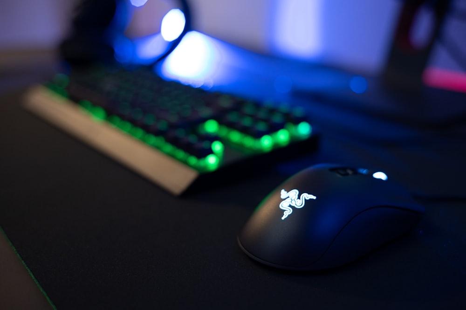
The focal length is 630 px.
Looking through the camera, the computer mouse near column 327, row 218 is about 42.0 centimetres away.
From the viewpoint, pixel column 431, row 115 is farther than pixel column 139, row 237 by approximately 16.7 centimetres.
Measured from the camera, the glowing snake logo near column 293, row 201 is 43.4 centimetres away.
Looking through the camera, pixel column 215, row 247 is about 44.7 centimetres away.
Pixel column 351, row 248 has a depth from the camera of 42.2 centimetres.
Straight-line distance, the computer mouse near column 327, row 218 to the glowing snake logo near column 293, row 201: 2.7 centimetres.
